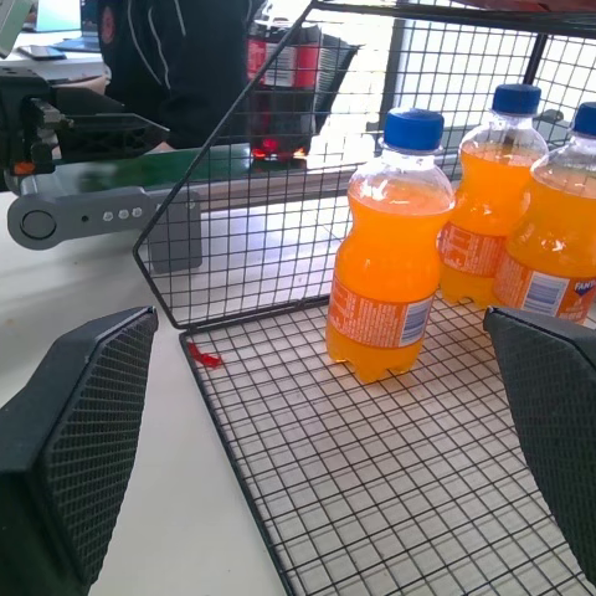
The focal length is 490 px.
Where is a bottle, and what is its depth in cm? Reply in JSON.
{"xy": [400, 195], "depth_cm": 25.2}
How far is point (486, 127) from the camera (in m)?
0.334
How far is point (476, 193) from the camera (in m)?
0.338
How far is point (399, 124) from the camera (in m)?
0.244
